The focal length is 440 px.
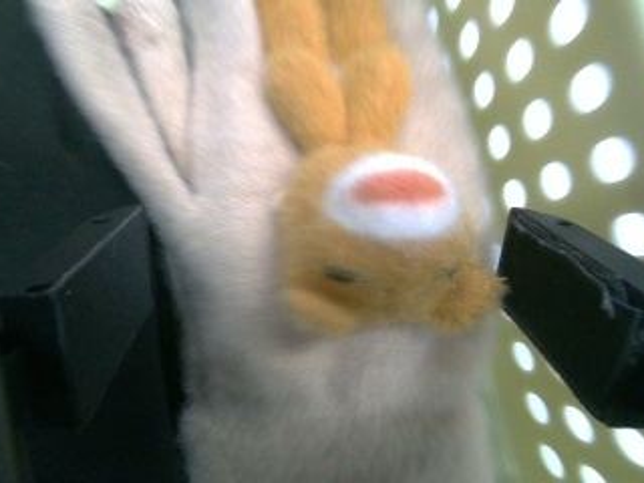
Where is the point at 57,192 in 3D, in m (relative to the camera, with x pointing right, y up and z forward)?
(-0.078, 0.015, 0.124)

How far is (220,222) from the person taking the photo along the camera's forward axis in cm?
10.2

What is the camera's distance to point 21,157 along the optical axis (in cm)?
12.3

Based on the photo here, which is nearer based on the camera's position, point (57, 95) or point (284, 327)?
point (284, 327)

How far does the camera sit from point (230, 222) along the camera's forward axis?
0.336 ft

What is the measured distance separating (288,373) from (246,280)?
0.077 feet

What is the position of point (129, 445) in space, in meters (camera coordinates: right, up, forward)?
(-0.055, -0.058, 0.120)

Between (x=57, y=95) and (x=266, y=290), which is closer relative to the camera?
(x=266, y=290)

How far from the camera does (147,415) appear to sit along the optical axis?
11.1 cm

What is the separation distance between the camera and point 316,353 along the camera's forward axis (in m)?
0.102

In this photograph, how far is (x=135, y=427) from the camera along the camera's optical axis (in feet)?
0.372

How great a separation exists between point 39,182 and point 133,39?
0.052 m

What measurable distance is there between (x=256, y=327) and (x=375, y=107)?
66 millimetres

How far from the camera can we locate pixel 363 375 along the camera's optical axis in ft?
0.336

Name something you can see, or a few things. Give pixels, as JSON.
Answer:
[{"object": "plush toy", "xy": [345, 302]}]

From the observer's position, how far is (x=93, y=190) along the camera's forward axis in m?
0.120

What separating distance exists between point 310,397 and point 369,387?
14 mm
